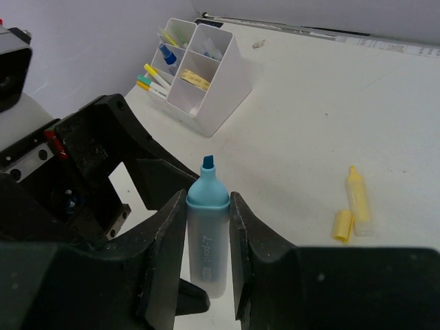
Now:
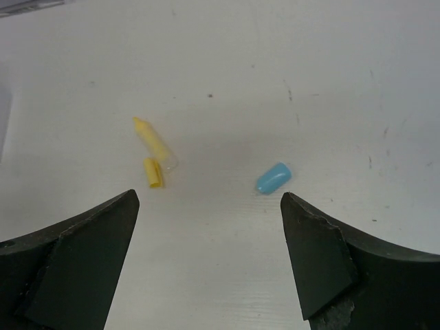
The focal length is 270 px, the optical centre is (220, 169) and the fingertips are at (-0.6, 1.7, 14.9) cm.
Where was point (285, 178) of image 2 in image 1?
out of view
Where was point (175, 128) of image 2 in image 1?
[388, 200]
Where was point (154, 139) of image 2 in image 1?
[361, 198]
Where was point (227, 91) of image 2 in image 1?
out of view
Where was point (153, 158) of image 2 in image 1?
[352, 214]
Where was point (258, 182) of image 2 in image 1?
out of view
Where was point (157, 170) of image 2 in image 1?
[351, 227]
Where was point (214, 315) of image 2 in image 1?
out of view
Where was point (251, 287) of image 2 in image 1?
out of view
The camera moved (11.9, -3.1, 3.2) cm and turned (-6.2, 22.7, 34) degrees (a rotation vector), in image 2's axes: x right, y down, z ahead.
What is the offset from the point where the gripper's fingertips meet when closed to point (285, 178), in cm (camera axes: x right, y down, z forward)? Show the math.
Match in image 1: out of view, so can't triangulate
Estimated depth: about 33.3 cm
Right of the camera = (x - centre x) * depth / focal length = (285 - 220) * 33.3 / 270 = 8.0 cm
Down from the camera = (y - centre y) * depth / focal length = (178 - 169) * 33.3 / 270 = 1.1 cm
Offset = (right, down, depth) - fingertips = (8.0, 1.1, 33.3) - (-0.6, 1.7, 14.9) = (8.6, -0.6, 18.4) cm
Between the fingers? no
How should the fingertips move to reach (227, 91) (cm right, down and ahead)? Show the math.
Match in image 1: out of view, so can't triangulate
Estimated depth: about 38.6 cm
Right of the camera = (x - centre x) * depth / focal length = (227 - 220) * 38.6 / 270 = 1.0 cm
Down from the camera = (y - centre y) * depth / focal length = (91 - 169) * 38.6 / 270 = -11.2 cm
Offset = (right, down, depth) - fingertips = (1.0, -11.2, 38.6) - (-0.6, 1.7, 14.9) = (1.6, -12.9, 23.7) cm
Between the fingers? no
